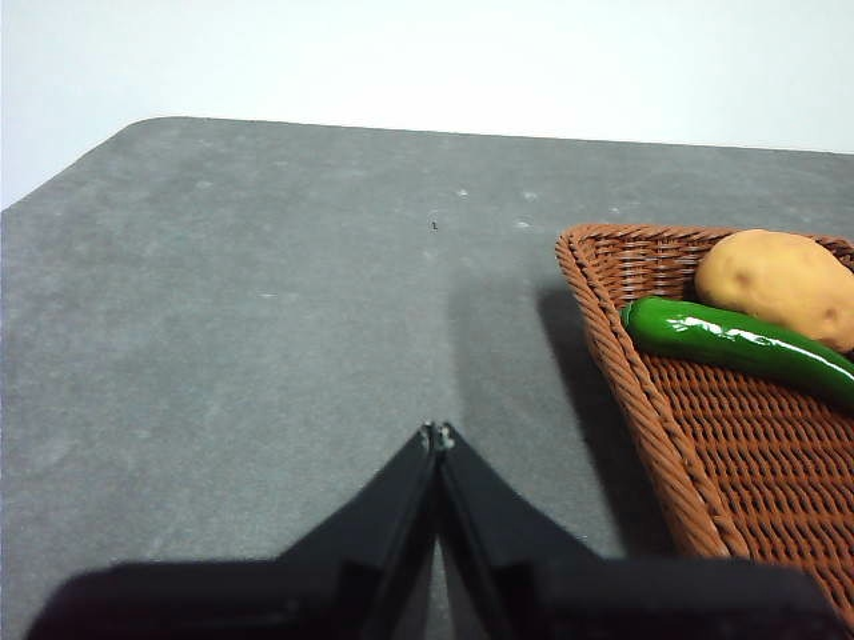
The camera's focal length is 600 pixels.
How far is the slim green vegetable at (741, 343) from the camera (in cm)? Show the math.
True size ≈ 2.9 cm
Edges: (734, 369), (750, 316)
Size in the image = √((750 − 734)² + (369 − 316)²) = 55 px
Distance = focal length × true size ÷ size in the image = 600 × 2.9 ÷ 55 = 31.6 cm
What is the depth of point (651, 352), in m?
0.35
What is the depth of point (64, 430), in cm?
28.6
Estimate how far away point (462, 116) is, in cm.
72.6
